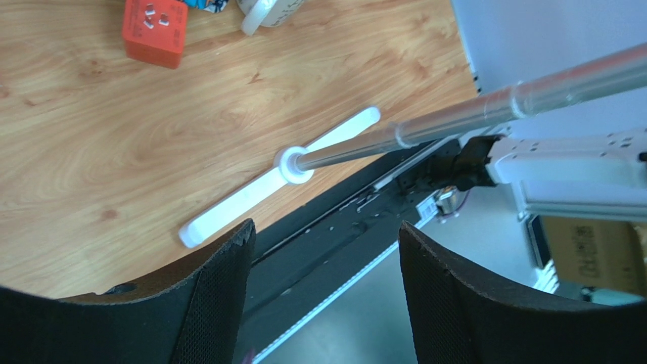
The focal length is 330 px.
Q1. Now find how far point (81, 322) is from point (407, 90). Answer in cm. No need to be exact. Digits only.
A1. 66

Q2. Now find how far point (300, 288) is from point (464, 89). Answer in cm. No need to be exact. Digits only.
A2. 57

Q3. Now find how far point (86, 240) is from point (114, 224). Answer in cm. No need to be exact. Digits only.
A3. 3

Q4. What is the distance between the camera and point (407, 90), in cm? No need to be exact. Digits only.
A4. 65

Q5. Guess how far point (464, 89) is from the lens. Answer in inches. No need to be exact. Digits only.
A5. 29

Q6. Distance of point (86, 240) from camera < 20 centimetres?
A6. nope

